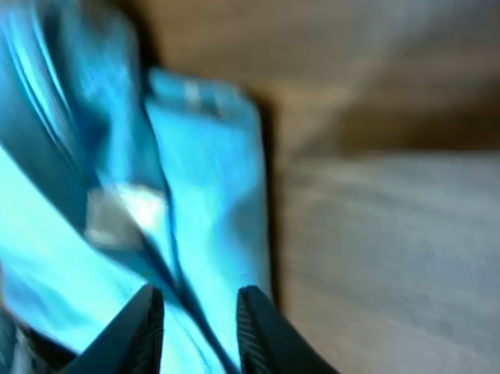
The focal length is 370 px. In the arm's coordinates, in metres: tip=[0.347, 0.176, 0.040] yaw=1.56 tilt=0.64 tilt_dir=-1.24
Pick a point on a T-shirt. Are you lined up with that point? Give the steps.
T-shirt: at (45, 195)
Going straight down, the gripper lands at: (280, 203)
Offset right in the image ≈ -0.084 m
Offset up in the image ≈ -0.011 m, ignoring height (the point only appears above the landing spot because of the viewpoint)
Image right, in the arm's axes = (cos(yaw), sin(yaw)) = (cos(1.56), sin(1.56)) = (0.011, 1.000)
Image up, in the arm's axes = (-sin(yaw), cos(yaw)) = (-1.000, 0.011)
Move = offset right × image right + offset up × image up = -0.084 × (0.011, 1.000) + (-0.011) × (-1.000, 0.011) = (0.010, -0.084) m
New position = tip + move = (0.347, 0.176) + (0.010, -0.084) = (0.357, 0.092) m
Distance to move = √(0.010² + (-0.084)²) = 0.085 m
Lined up (within 0.02 m)? 0.085 ≥ 0.02, so no
